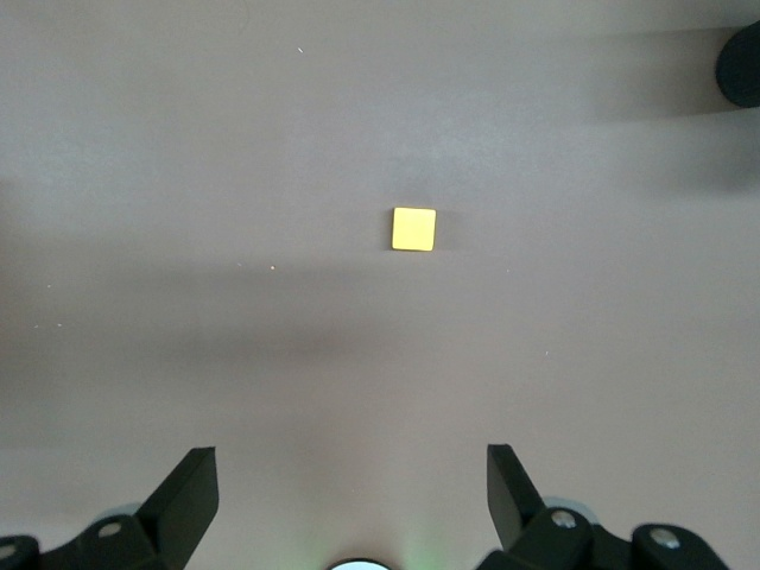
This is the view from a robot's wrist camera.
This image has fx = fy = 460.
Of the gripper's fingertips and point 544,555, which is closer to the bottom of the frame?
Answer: Point 544,555
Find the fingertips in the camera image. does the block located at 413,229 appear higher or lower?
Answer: Higher
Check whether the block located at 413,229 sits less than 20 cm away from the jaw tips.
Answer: No
